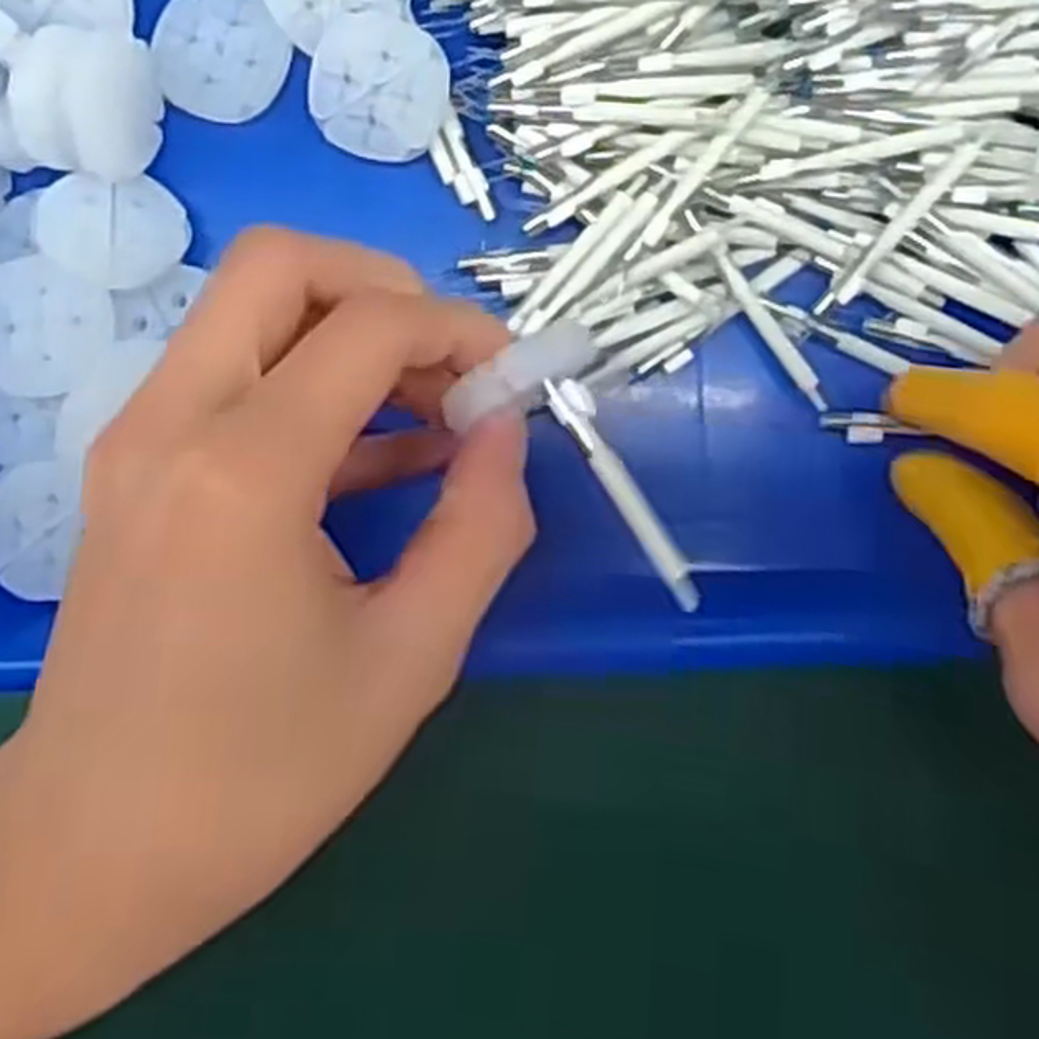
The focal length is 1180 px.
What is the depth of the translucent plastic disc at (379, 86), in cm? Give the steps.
Endpoints: (379, 10), (379, 162)
Real span ~ 3.9 cm
Span in the image = 162 - 10 = 152 px
Depth = focal length * real span / span in the image = 1180 * 3.9 / 152 = 30.3 cm
